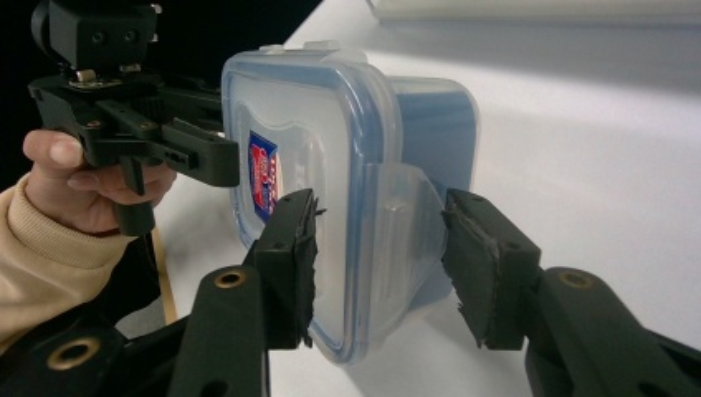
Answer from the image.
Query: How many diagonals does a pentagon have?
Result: A pentagon has five diagonals.
Query: How far apart are the container at 331,124 and pixel 437,139 in real space, point to point? Tell me briefly.
Result: ~33 mm
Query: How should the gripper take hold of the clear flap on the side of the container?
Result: Close the jaws gently on the flap and swing it slowly on its hinge so that it doesn't crack.
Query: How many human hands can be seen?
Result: There is one human hand in view.
Query: Distance between pixel 457,154 and pixel 121,219 please
Tell me briefly.
Result: 248 mm
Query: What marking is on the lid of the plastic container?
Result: A blue and red label with white lettering
Query: i need the depth for the container at 331,124
Answer in a sentence.
Result: It's roughly 96 mm from the lens.
